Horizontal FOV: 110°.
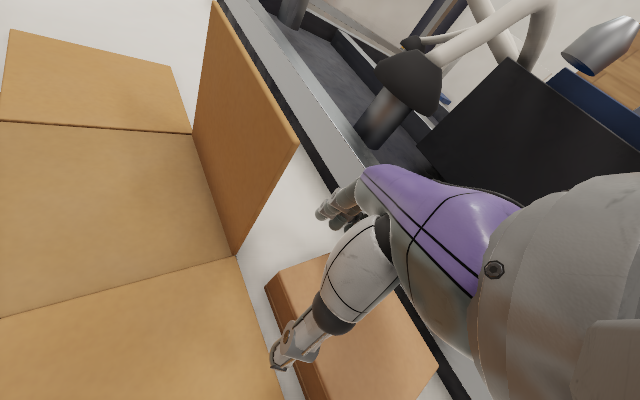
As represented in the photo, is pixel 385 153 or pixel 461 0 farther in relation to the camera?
pixel 461 0

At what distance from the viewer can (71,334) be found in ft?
0.43

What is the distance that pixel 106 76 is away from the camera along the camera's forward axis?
255mm

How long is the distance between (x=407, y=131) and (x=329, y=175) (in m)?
0.40

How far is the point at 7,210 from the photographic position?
0.496ft

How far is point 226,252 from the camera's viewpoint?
0.677 feet

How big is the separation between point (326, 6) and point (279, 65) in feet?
3.63

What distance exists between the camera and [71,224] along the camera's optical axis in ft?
0.54

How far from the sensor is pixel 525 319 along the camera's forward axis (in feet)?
0.12

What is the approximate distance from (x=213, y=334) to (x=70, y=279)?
98 mm

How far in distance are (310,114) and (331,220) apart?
19.5cm

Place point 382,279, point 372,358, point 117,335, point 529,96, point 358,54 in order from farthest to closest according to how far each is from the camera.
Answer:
point 358,54, point 529,96, point 372,358, point 117,335, point 382,279

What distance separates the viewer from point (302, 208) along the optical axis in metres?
0.29

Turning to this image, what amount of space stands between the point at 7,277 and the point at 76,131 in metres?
0.13

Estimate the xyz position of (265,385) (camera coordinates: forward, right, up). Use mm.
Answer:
(162, -39, -133)

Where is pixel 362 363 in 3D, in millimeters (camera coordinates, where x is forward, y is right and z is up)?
(170, 32, -123)

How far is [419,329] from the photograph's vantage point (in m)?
0.25

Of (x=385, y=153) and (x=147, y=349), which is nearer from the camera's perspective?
(x=147, y=349)

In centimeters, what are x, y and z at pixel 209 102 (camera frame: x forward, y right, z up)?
(20.7, -10.1, 8.9)

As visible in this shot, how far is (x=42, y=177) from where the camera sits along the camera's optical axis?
0.17 metres

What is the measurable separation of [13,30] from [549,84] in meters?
0.68

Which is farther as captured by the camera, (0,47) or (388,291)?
(0,47)

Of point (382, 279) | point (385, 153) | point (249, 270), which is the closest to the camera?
point (382, 279)
